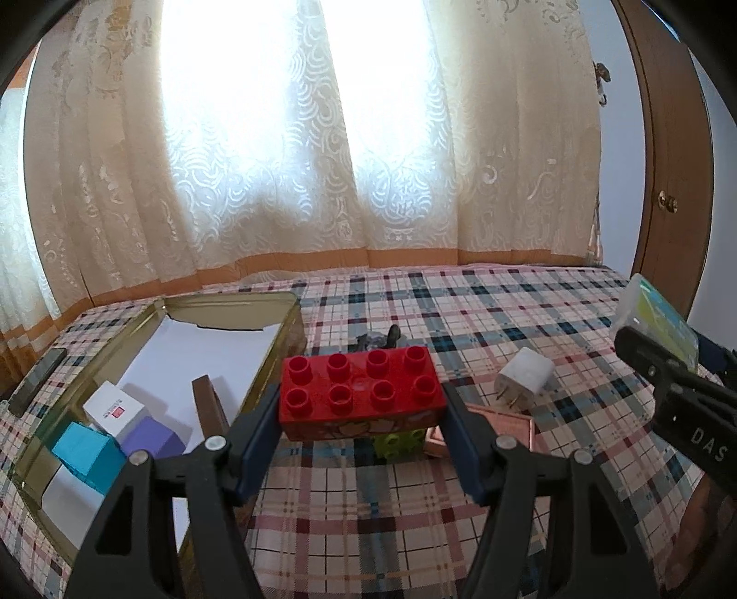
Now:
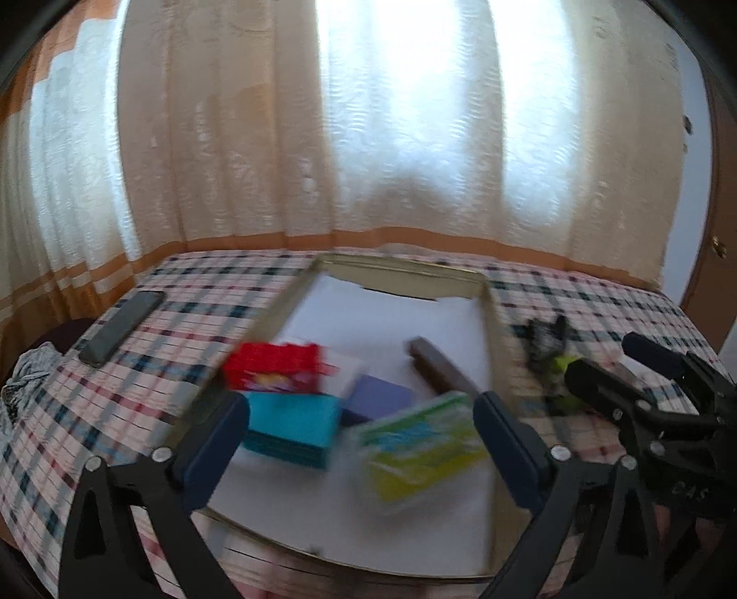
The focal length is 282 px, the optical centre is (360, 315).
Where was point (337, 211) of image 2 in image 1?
[193, 251]
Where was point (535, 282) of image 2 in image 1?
[411, 285]
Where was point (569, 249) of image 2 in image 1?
[460, 239]
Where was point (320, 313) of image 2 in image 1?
[152, 358]
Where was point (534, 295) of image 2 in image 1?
[401, 301]
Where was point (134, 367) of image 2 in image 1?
[37, 415]
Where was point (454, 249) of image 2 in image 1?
[318, 267]
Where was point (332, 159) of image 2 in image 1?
[178, 201]
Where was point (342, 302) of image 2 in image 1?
[173, 345]
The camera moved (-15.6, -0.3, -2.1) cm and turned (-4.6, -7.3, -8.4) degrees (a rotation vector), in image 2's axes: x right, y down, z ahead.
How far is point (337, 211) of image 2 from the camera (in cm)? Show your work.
In image 1: (193, 251)
Lens distortion: too large to triangulate
Depth by eye ≈ 42.0 cm
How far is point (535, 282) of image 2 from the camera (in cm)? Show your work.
In image 1: (411, 285)
Lens distortion: too large to triangulate
Depth by eye ≈ 38.6 cm
